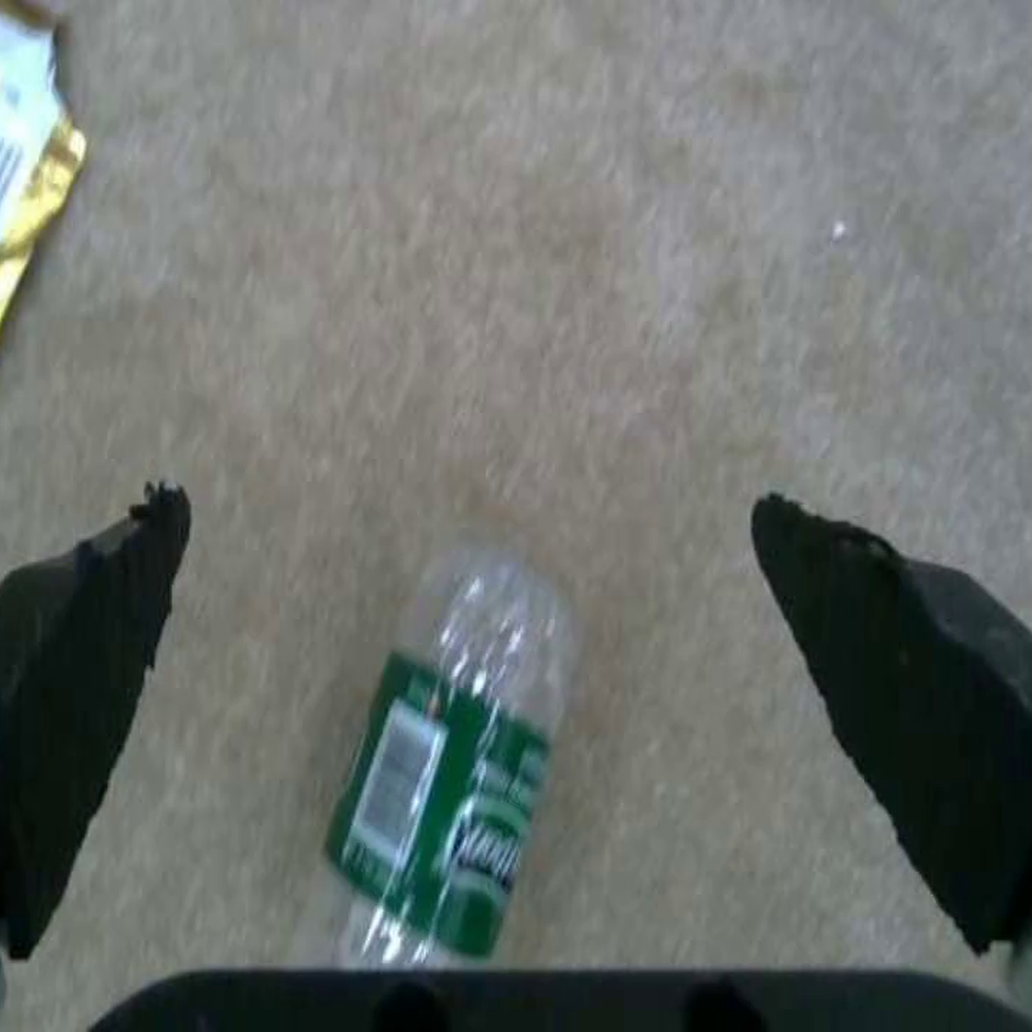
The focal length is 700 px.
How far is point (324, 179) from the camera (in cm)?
29.3
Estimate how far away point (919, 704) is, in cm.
8.9
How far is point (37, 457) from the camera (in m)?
0.256
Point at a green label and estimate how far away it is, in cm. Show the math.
Location: (433, 811)
Edges: (351, 776), (523, 837)
Size in pixels = √((523 - 351)² + (837 - 776)²) = 182 px
Actual size ≈ 5.5 cm
Depth = focal length · actual size / size in pixels = 700 · 5.5 / 182 = 21.2 cm
